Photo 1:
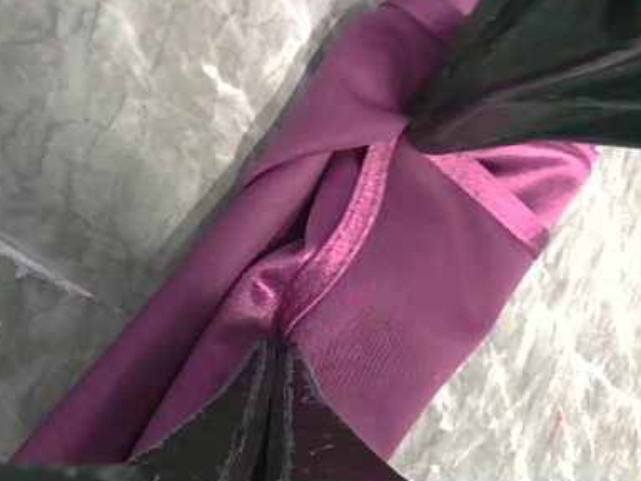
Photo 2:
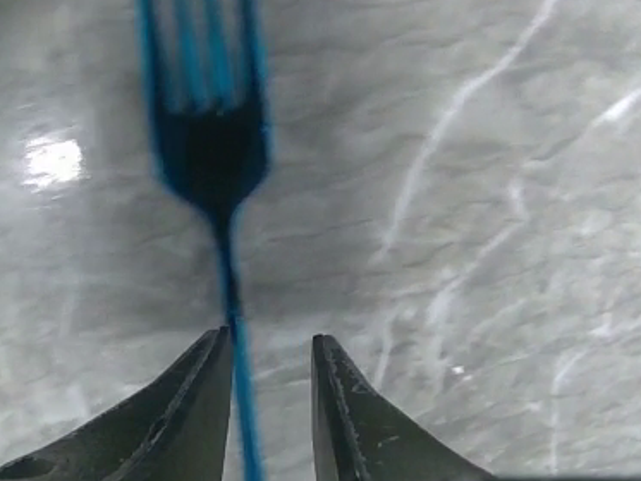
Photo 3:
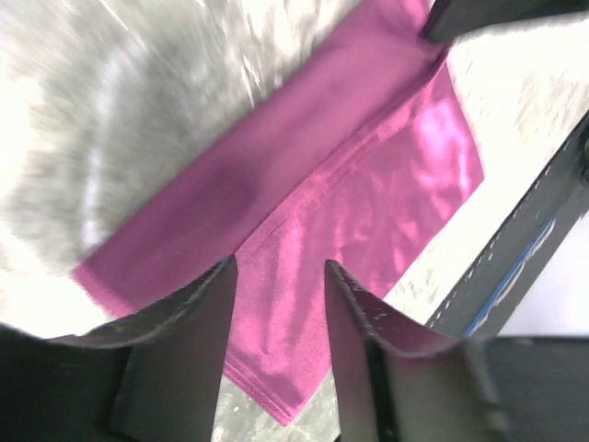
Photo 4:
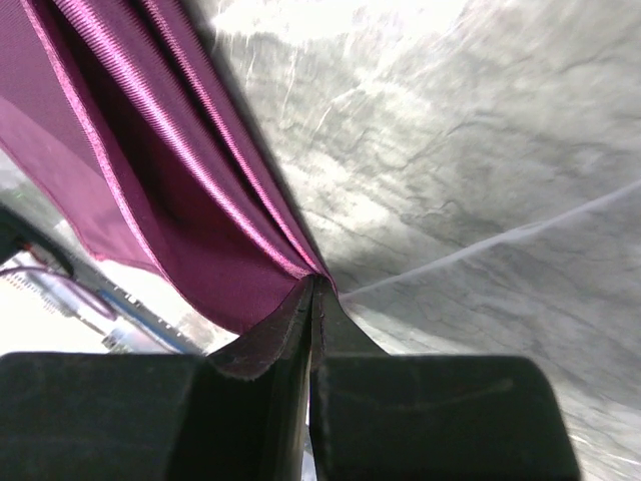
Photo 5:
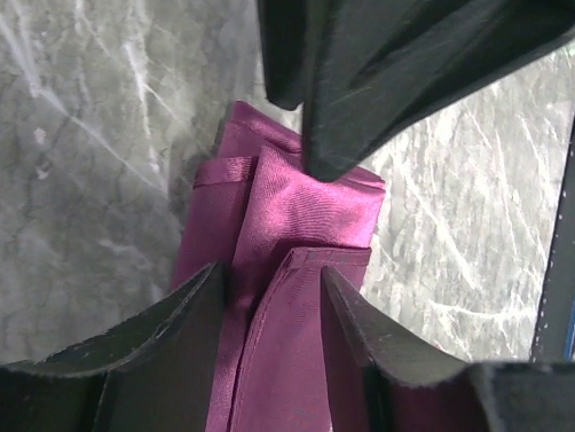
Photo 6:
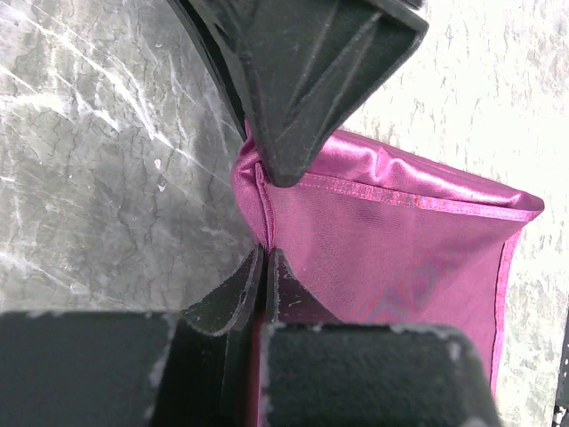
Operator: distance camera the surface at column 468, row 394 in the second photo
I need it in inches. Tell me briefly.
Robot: Close to 7.4 inches.
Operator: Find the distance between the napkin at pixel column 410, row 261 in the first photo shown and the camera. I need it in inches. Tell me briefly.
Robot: 6.7 inches from the camera.
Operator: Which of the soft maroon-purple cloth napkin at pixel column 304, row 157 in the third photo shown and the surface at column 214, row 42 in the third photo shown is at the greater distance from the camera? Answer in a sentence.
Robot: The soft maroon-purple cloth napkin at pixel column 304, row 157 in the third photo shown sits farther back.
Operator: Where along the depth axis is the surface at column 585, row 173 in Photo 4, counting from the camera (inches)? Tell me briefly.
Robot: Looks like 2.7 inches.
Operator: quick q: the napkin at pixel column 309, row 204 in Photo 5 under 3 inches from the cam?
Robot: No
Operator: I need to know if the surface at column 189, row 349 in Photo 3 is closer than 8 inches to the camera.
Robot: Yes
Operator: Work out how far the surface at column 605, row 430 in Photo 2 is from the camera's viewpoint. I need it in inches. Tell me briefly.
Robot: Depth: 8.1 inches.
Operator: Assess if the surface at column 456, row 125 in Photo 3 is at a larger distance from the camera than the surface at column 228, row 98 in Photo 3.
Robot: Yes
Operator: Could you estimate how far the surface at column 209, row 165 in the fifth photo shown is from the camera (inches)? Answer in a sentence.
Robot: It's roughly 6.0 inches from the lens.
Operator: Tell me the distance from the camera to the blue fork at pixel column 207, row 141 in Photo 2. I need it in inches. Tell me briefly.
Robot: Approximately 5.5 inches.
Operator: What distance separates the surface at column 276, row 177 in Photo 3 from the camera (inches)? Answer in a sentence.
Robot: It's about 8.0 inches away.
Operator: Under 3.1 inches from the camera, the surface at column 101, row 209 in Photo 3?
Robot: No
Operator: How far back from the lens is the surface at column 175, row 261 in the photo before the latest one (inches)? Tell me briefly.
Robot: 6.5 inches or so.
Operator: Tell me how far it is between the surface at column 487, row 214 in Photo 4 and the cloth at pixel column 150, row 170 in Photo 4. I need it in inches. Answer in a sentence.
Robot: I'd say 4.4 inches.
